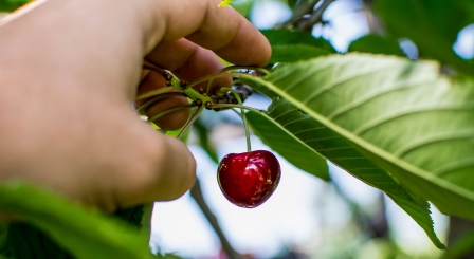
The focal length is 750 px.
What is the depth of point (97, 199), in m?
0.192
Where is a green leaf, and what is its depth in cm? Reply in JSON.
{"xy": [348, 160], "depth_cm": 25.8}
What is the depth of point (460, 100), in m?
0.198
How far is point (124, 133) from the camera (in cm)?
19.2
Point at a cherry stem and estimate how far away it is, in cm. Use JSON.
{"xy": [242, 115], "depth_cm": 29.0}
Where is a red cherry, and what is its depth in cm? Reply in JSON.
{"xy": [249, 178], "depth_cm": 27.2}
